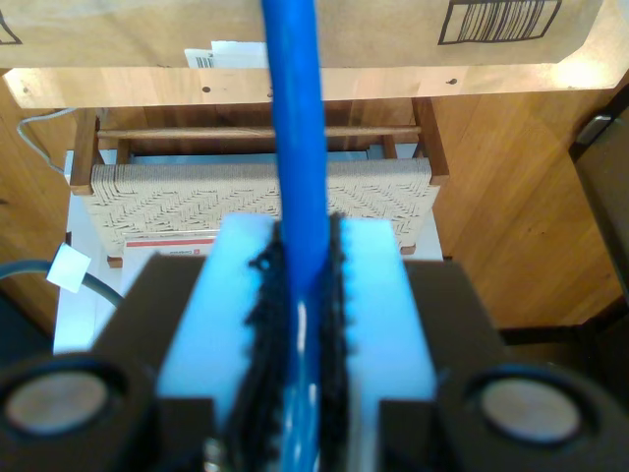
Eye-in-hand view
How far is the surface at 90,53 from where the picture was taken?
approx. 15.8 inches

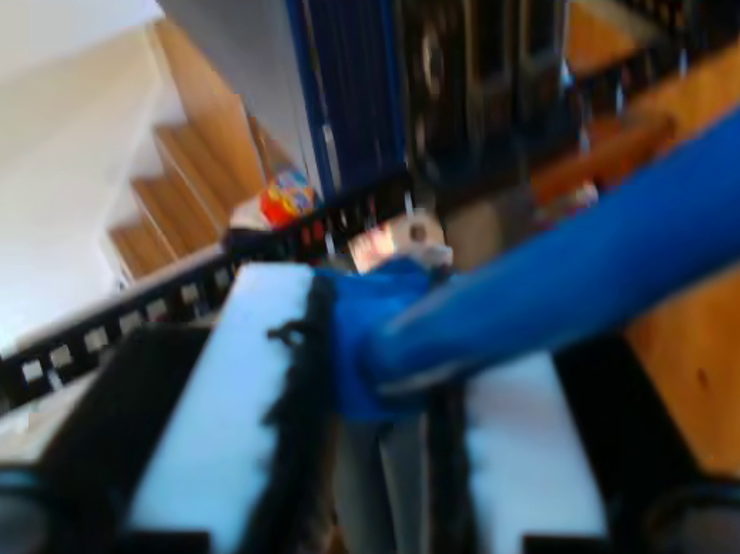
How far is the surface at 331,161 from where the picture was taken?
approx. 15.2 inches

